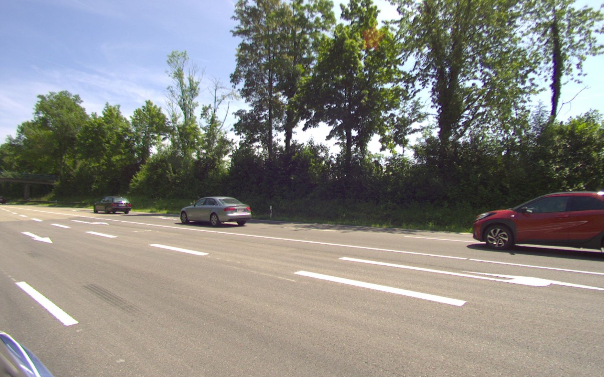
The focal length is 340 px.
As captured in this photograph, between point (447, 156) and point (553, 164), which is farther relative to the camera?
point (447, 156)

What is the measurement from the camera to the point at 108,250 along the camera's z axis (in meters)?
9.64

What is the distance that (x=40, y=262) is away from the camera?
7.92 m

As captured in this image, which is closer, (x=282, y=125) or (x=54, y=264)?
(x=54, y=264)

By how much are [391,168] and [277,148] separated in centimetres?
1154

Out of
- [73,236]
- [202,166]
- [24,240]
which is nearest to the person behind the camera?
[24,240]

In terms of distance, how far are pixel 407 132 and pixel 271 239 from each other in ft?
51.3

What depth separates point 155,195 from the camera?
4129 cm

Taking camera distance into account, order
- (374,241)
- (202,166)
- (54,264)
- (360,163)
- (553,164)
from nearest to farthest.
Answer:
(54,264) < (374,241) < (553,164) < (360,163) < (202,166)

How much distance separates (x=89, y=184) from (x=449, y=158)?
2271 inches

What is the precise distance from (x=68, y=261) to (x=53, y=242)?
457 cm

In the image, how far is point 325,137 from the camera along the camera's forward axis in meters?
25.8

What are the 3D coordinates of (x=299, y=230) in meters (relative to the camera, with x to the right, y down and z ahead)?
(-0.09, 1.86, 15.68)

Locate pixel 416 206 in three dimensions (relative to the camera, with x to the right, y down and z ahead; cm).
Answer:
(668, 102, 2012)

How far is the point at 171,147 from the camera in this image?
1615 inches

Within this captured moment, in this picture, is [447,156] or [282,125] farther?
[282,125]

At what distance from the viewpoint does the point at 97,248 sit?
1001 centimetres

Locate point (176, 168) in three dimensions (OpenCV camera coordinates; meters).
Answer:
(-14.95, -2.27, 40.87)

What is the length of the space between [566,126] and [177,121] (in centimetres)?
4204

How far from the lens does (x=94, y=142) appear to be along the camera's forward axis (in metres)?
50.8

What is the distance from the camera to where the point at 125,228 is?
54.1ft

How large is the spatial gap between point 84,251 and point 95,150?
50107 mm

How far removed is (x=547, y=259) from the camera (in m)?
7.76
